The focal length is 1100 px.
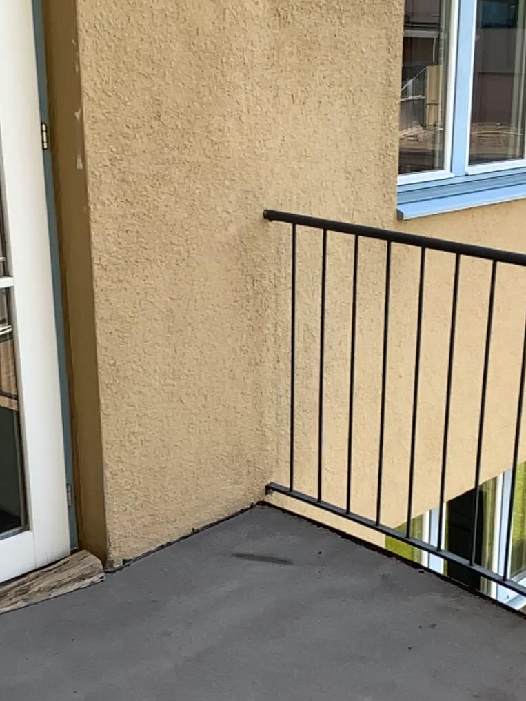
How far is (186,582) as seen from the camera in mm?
3298

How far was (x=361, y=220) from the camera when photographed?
391cm

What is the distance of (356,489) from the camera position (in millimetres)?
4235

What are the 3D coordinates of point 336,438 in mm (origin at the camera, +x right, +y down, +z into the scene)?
(271, 325, 4074)

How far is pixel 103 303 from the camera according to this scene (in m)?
3.21

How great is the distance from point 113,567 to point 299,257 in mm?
1192

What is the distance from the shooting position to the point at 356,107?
3.81m

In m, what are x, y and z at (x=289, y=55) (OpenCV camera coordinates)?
(0.09, -0.93, 3.52)

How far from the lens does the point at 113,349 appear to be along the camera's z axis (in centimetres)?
325

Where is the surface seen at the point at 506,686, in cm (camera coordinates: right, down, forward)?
(61, 85, 273)

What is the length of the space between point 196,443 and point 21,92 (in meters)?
1.20

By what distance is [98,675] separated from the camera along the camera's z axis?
282 cm

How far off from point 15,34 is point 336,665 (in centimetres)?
187

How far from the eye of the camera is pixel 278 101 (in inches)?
139

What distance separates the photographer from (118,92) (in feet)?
10.1
